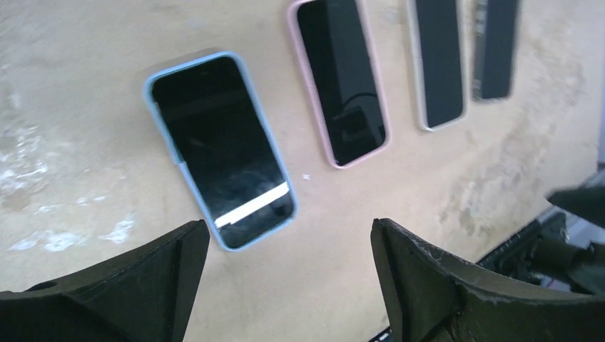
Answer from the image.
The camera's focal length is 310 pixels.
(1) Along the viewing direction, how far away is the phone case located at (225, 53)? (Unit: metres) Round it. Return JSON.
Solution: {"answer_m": 0.23}
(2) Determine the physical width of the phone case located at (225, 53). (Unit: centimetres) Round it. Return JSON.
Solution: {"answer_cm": 8}
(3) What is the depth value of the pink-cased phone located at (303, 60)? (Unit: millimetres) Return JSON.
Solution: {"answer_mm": 258}
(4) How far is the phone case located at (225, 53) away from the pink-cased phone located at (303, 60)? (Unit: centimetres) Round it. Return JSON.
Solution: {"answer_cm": 6}
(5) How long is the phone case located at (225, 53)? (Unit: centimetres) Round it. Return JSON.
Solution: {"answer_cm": 15}
